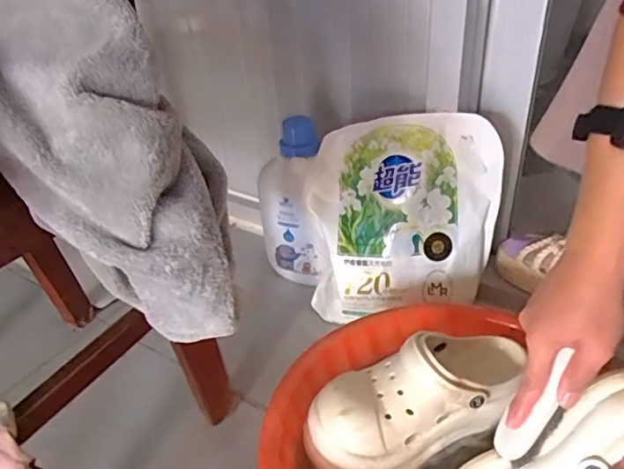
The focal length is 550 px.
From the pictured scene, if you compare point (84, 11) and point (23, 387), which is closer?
point (84, 11)

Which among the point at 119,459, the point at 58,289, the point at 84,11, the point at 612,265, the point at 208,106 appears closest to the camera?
the point at 84,11

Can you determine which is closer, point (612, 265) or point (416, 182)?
point (612, 265)

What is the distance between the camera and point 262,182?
84.9 cm

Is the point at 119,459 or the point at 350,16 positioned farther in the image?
the point at 350,16

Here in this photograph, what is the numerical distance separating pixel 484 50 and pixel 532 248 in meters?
0.291

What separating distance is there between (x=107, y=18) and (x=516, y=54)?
0.603m

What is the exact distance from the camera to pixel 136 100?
1.067ft

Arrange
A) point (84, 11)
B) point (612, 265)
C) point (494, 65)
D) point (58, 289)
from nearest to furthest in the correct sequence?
point (84, 11) < point (612, 265) < point (494, 65) < point (58, 289)

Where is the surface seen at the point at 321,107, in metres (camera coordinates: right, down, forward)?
(0.015, -0.200, 0.864)

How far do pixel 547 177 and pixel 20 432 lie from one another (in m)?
1.176

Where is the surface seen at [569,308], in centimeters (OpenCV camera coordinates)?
(20.4, 5.8, 43.2)

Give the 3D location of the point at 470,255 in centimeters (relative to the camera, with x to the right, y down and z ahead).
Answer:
(22.4, 2.9, 77.2)

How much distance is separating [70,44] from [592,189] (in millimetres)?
385

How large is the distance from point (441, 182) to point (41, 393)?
1.760 ft

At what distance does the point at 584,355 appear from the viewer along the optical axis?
1.405ft

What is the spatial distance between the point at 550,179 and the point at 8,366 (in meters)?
1.154

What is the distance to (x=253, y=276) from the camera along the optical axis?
3.127 ft

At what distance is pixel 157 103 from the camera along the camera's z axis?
1.105 ft

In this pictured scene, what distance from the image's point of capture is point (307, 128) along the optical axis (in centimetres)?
81.1

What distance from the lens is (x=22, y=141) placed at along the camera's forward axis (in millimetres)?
326

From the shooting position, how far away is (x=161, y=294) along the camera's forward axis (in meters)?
0.393

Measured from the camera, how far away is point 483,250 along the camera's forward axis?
775mm
